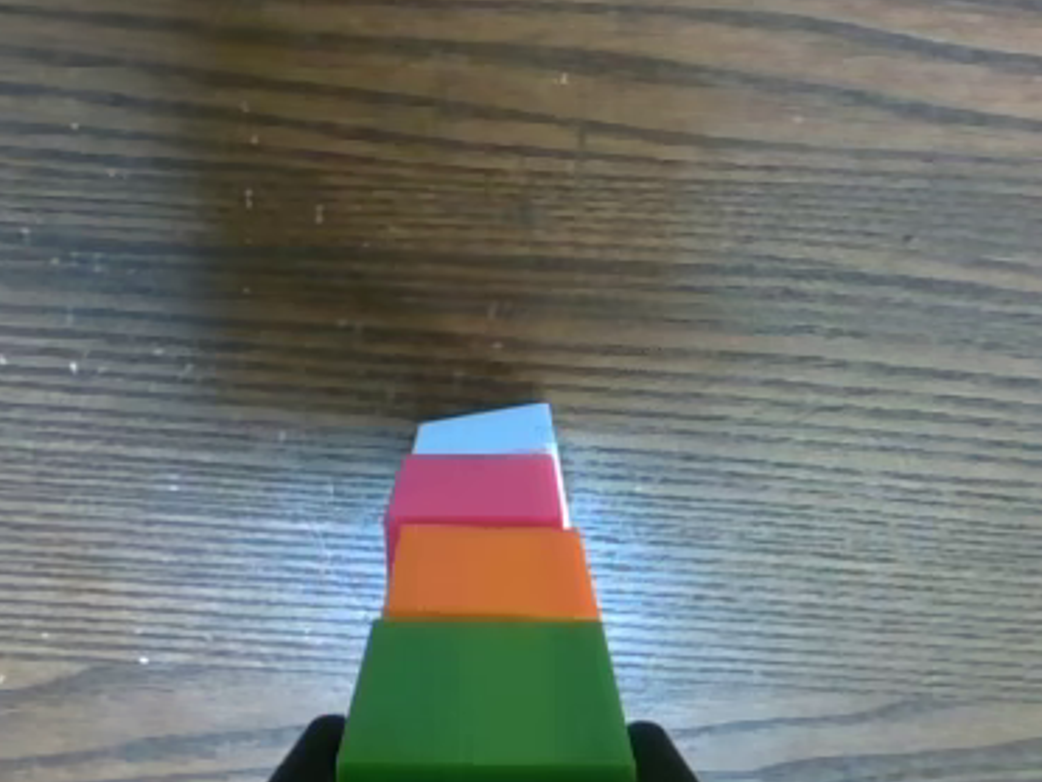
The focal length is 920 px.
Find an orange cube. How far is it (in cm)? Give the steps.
Position in the image: (491, 573)
Opposite edges: (394, 571), (590, 574)
Size in the image = √((590 − 394)² + (574 − 571)²) = 196 px
True size ≈ 2.4 cm
Depth = focal length × true size / size in the image = 920 × 2.4 / 196 = 11.3 cm
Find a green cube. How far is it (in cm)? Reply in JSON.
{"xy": [485, 721], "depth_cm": 8.7}
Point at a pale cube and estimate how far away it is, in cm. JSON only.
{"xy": [491, 435], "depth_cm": 16.7}
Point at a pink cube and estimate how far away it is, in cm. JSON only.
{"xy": [483, 494], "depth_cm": 13.8}
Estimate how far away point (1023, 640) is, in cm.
19.6
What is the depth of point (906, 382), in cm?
17.7
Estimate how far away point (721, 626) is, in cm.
19.5
